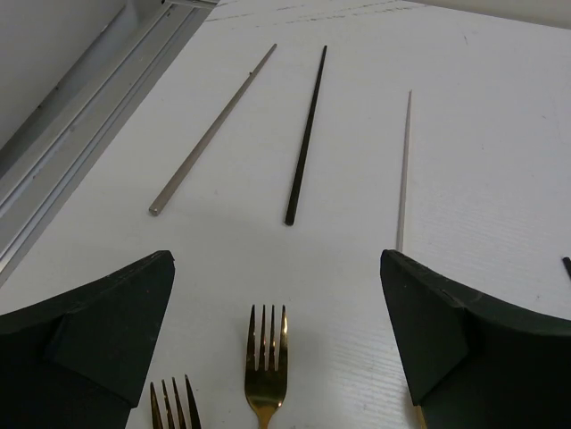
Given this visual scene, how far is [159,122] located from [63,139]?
9.2 cm

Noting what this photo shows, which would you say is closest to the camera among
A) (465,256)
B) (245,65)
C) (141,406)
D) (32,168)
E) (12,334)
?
(12,334)

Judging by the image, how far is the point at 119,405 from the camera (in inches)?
4.11

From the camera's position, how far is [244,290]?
0.224 metres

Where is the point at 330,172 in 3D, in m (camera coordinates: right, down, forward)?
(0.034, -0.038, 0.280)

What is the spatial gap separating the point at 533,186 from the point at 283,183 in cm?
20.4

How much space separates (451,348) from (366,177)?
205 mm

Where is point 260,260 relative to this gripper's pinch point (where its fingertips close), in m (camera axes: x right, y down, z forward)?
(-0.012, 0.011, 0.086)

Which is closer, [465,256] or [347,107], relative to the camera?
[465,256]

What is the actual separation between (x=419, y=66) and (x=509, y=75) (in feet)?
0.310

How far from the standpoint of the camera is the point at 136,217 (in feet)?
0.820

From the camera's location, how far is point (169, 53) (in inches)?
14.91

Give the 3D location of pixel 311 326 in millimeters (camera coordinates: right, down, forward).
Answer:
(14, 65, 213)

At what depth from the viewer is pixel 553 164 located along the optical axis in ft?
0.969

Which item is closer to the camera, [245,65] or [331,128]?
[331,128]

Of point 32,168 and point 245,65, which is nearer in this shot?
point 32,168

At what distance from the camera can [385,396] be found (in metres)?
0.193

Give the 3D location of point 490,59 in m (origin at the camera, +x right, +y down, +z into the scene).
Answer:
(0.220, -0.174, 0.376)

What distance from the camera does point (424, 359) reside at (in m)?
0.103

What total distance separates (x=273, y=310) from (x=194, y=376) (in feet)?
0.192

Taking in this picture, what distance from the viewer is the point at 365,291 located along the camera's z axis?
0.227 metres

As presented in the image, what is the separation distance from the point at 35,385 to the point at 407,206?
9.65 inches

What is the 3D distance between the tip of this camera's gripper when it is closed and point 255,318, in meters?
0.079

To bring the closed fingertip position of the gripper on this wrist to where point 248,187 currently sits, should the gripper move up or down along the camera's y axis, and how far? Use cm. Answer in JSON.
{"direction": "up", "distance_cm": 4.1}

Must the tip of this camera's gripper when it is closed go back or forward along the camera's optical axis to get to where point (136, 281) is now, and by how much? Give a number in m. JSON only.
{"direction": "back", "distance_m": 0.034}

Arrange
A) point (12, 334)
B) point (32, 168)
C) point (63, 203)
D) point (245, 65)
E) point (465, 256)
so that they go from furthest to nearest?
point (245, 65) → point (32, 168) → point (63, 203) → point (465, 256) → point (12, 334)

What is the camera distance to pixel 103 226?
0.245m
